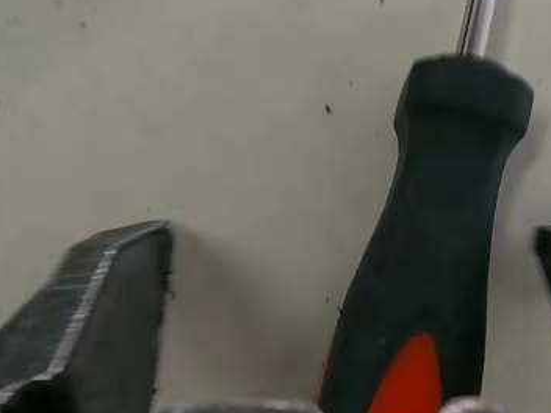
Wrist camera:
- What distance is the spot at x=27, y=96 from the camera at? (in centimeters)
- Somewhere near 12.1 centimeters.
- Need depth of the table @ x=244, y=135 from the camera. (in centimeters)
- Close to 11.5 centimeters.
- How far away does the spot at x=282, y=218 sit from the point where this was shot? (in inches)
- The spot at x=282, y=218 sits about 4.4 inches away.
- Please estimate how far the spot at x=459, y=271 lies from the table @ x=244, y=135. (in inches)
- It's about 1.8 inches.
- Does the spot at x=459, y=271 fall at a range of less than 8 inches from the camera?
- Yes.
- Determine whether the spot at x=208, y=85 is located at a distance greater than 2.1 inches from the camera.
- Yes.
